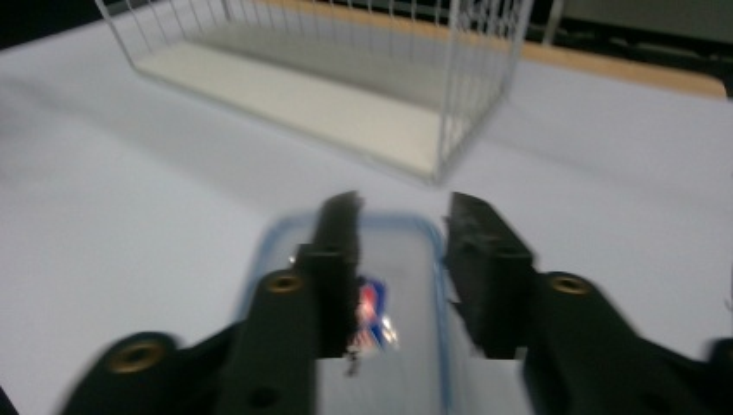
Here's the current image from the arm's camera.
**For my depth test, please say which of point (194, 89) and point (324, 249) is the farther object.**
Point (194, 89).

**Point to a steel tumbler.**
No steel tumbler in this image.

**Point to the rack.**
(344, 87)

**Find any box. Give the pixel, then the depth in centimeters.**
(386, 320), 20.8 cm

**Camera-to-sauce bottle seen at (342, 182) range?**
Sauce bottle not visible.

